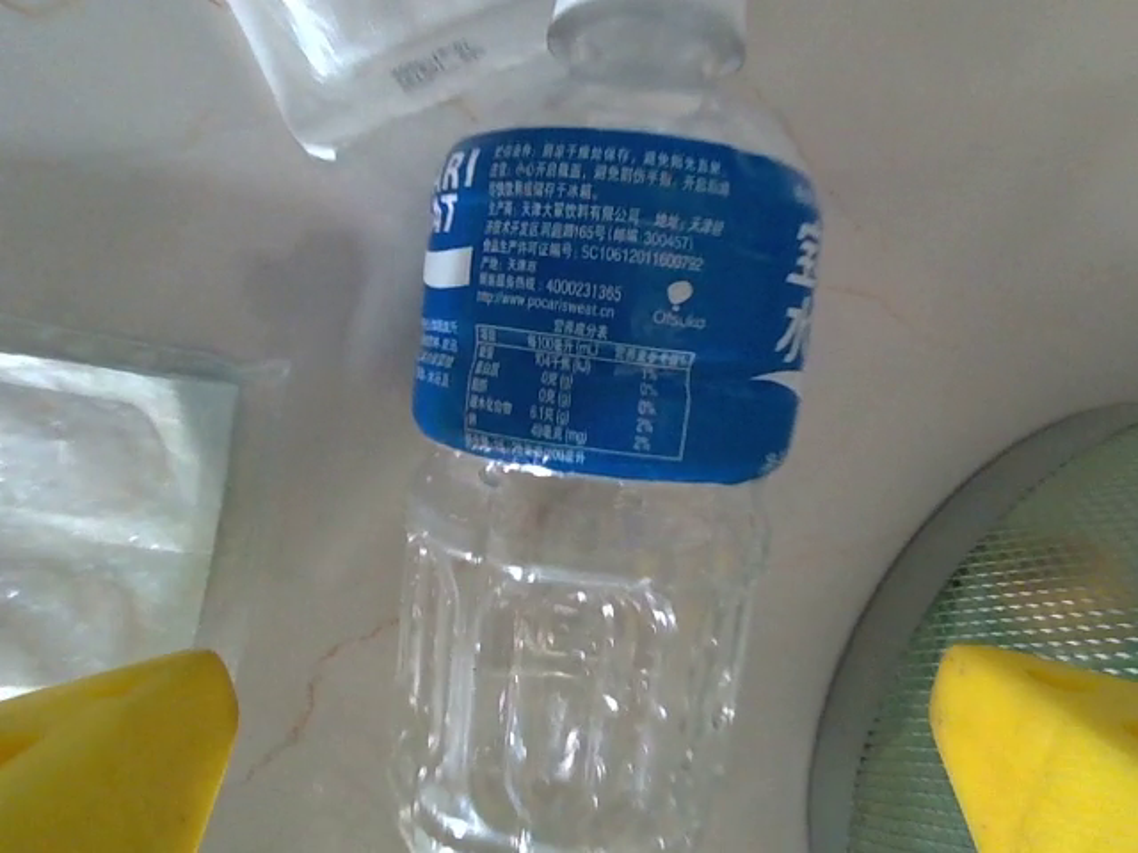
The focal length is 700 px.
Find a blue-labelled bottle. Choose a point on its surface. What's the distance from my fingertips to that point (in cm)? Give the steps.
Where the fingertips would meet: pixel (581, 685), depth ≈ 9.4 cm
Blue-labelled bottle: pixel (623, 265), depth ≈ 9.1 cm
Forward = object depth - fingertip depth = 9.1 - 9.4 = -0.3 cm
Right of the fingertips ≈ 0.5 cm
Down from the fingertips ≈ -5.6 cm
Total distance = √(forward² + right² + down²) = √((-0.3)² + 0.5² + (-5.6)²) = 5.6 cm
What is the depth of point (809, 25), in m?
0.157
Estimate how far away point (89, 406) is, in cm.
12.1
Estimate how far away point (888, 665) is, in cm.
18.3
